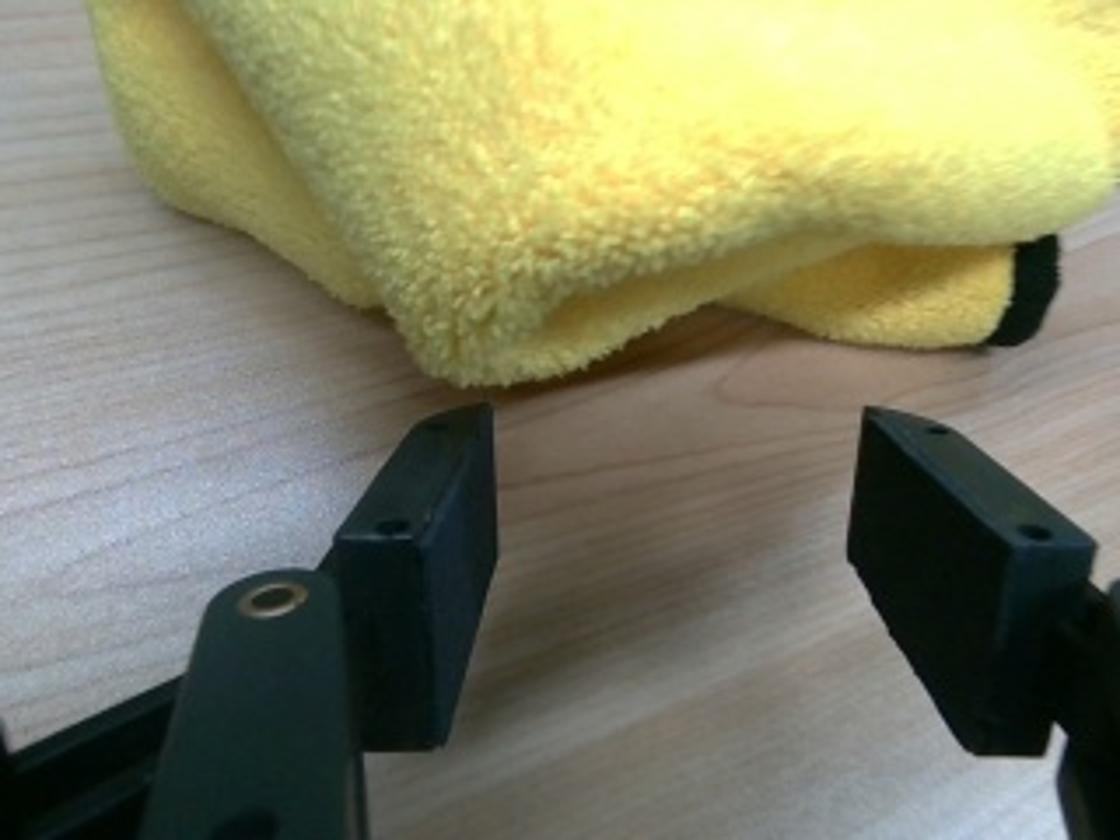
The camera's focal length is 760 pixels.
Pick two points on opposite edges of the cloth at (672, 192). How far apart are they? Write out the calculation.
Physical size ≈ 16.3 cm
Endpoints: (159, 192), (1114, 192)
Size in the image = 1114 − 159 = 955 px
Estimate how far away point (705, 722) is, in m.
0.115
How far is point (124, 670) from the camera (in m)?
0.102
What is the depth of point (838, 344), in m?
0.156
